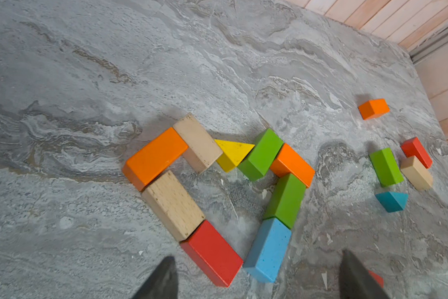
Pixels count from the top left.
Give me the width of the blue block seen at [272, 239], please. Use a full sentence. -> In reality, the blue block seen at [272, 239] is 3.7 centimetres wide.
The red block seen at [215, 258] length? Use a full sentence. -> The length of the red block seen at [215, 258] is about 5.8 centimetres.
What distance separates the blue block seen at [272, 239] from the red block seen at [215, 258]? Use a full sentence. -> Between the blue block seen at [272, 239] and the red block seen at [215, 258], the distance is 6.9 centimetres.
